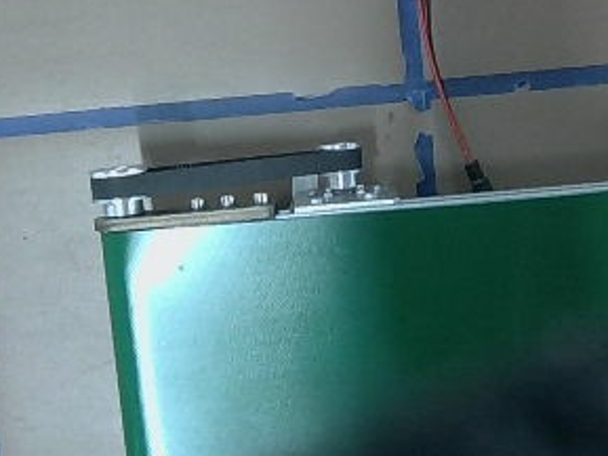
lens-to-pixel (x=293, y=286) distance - 17.1 in
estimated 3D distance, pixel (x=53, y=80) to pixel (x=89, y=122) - 1.1 in
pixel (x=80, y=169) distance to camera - 19.7 in
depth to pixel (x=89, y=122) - 19.5 in
